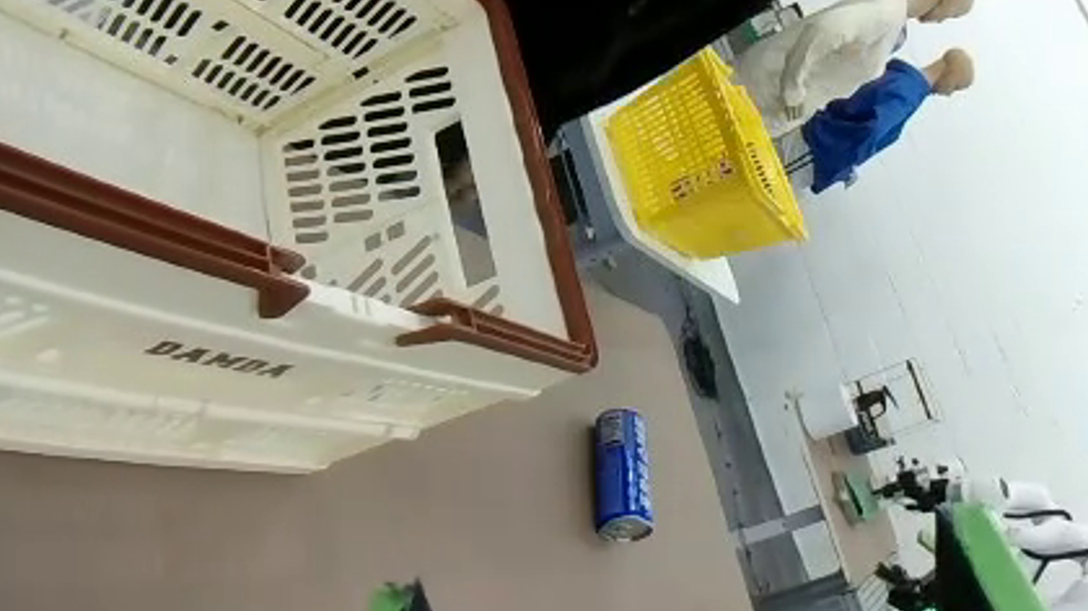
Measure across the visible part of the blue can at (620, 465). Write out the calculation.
Actual size ≈ 13.3 cm
Opposite edges: (617, 409), (625, 539)
Size in the image = √((625 − 617)² + (539 − 409)²) = 130 px
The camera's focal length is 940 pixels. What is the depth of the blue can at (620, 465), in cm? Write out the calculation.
Distance = focal length × actual size ÷ size in the image = 940 × 13.3 ÷ 130 = 96.2 cm
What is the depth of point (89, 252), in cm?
22.6
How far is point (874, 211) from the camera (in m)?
4.623
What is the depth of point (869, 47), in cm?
281.2
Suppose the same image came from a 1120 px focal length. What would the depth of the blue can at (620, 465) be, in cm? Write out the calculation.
Distance = focal length × actual size ÷ size in the image = 1120 × 13.3 ÷ 130 = 114.6 cm
